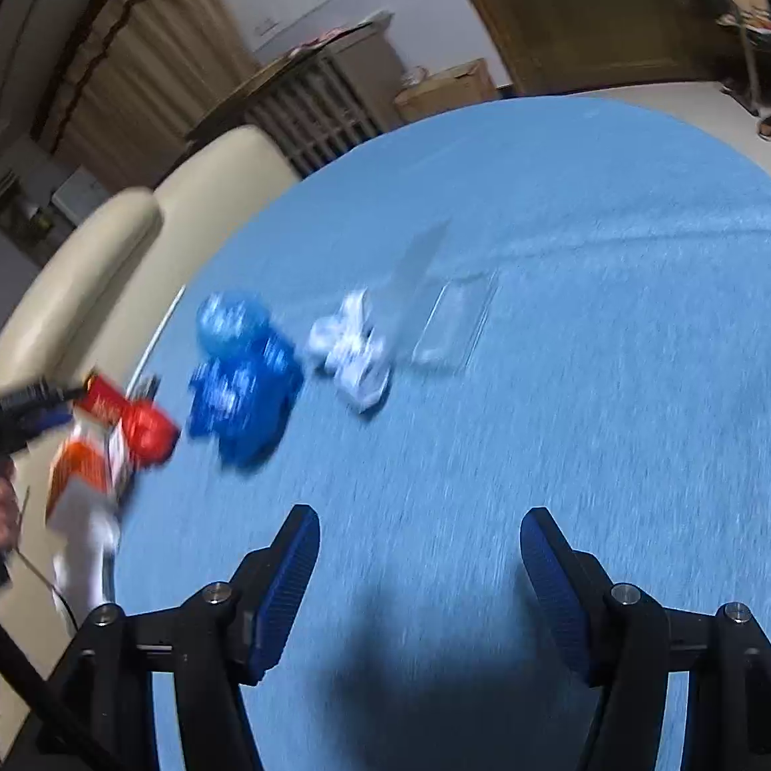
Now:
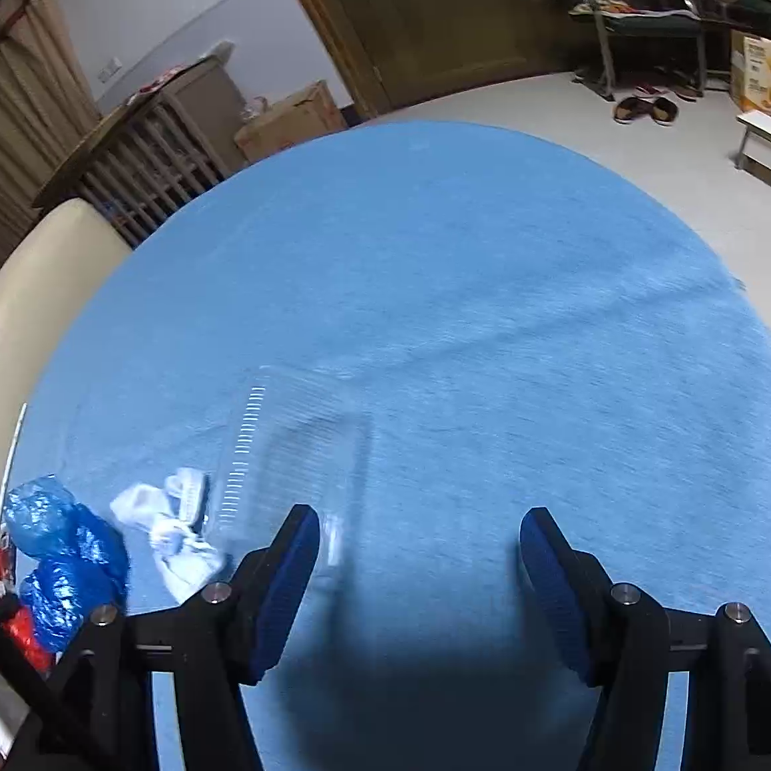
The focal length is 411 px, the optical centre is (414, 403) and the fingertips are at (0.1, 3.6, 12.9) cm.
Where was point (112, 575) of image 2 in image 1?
[287, 387]
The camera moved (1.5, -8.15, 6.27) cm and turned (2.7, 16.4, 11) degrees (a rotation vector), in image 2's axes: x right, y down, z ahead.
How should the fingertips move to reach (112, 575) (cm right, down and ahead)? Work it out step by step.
In image 1: (287, 387)
Lens distortion: too large to triangulate
Estimated depth ≈ 18.0 cm
Right of the camera ≈ -18.1 cm
Down from the camera ≈ 10.3 cm
Offset = (right, down, depth) - fingertips = (-18.1, 10.3, 18.0) - (0.1, 3.6, 12.9) = (-18.2, 6.7, 5.1) cm
If I closed now, would that point be between the fingertips? no
